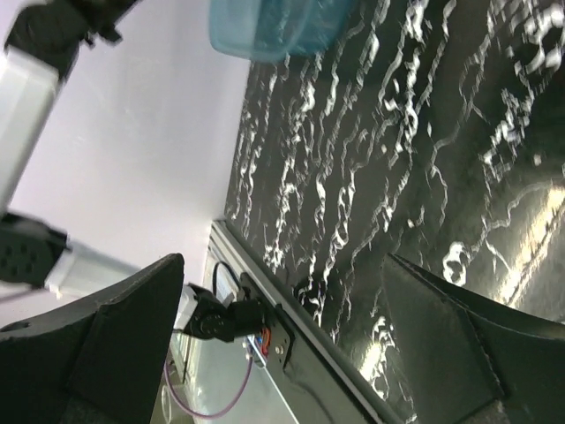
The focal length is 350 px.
> Could you tell me how far apart pixel 258,367 and pixel 312,377 really are (metres)? Return JSON.
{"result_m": 0.174}
> dist pixel 376,365 to pixel 59,333 (metres)? Return JSON.
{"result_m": 0.388}
> how far away is pixel 500,331 from the camera in this shot
I need it in metres. Return JSON.
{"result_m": 0.067}
> How far does pixel 222,109 sit from pixel 500,331 (metres)? Return JSON.
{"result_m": 0.734}
> Which one is closer to the lens, pixel 376,365 or pixel 222,109, in this image? Return JSON.
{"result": "pixel 376,365"}
> What's the distance to pixel 59,333 from the camera position (metres)? Return JSON.
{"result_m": 0.068}
